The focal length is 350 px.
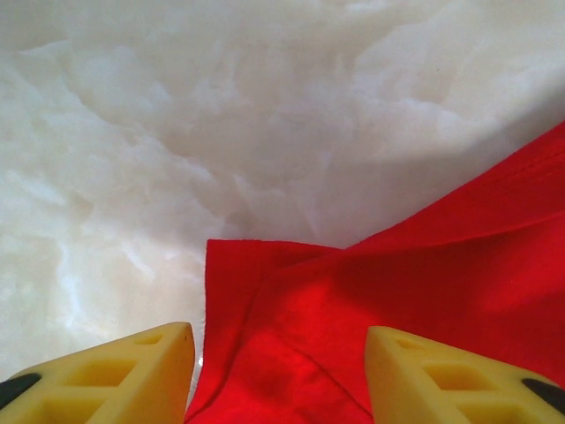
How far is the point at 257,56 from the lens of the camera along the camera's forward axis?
12.9cm

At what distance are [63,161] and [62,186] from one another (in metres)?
0.01

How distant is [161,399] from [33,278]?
0.12m

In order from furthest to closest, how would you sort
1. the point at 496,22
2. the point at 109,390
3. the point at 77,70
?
the point at 77,70 > the point at 496,22 > the point at 109,390

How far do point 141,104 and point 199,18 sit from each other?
4.0 cm

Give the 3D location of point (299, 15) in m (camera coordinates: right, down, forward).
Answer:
(0.008, -0.073, 0.125)

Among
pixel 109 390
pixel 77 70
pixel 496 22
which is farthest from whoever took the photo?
pixel 77 70

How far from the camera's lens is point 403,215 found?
0.413 ft

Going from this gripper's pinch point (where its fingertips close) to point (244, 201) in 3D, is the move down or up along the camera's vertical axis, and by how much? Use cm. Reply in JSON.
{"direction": "up", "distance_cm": 3.9}

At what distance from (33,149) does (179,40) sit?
3.11 inches

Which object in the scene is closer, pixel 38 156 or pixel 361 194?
pixel 361 194

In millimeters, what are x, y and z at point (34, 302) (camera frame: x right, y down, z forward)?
(-109, 39, 154)

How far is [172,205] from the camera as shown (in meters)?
0.14

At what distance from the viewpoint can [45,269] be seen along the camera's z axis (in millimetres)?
152

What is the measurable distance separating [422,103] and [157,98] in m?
0.10

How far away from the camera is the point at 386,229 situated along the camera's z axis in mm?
127

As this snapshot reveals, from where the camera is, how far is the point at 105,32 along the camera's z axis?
0.14 m

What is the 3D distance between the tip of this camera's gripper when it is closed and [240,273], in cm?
4.4

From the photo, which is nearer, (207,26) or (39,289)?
(207,26)

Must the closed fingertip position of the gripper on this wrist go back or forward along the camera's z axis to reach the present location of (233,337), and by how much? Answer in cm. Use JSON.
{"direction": "forward", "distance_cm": 4.0}

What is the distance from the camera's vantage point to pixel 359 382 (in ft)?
0.41

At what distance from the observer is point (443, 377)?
7.3 cm

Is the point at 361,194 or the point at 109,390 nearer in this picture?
the point at 109,390

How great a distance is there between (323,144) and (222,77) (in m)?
0.05

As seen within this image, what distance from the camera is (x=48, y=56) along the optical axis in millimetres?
143

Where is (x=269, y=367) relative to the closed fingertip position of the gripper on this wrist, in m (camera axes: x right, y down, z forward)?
(-0.003, 0.024, 0.037)

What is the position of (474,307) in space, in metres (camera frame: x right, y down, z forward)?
(0.068, 0.032, 0.119)
